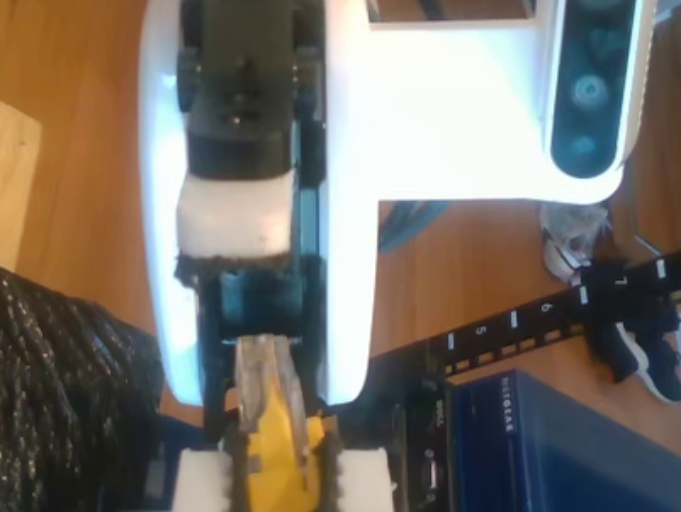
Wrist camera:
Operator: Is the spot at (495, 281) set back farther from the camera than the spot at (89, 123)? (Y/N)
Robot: Y.
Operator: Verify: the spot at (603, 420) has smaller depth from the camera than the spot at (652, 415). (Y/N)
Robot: Y.
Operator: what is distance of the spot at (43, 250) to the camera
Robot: 5.7 feet.
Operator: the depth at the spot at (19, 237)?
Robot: 2.4 feet.
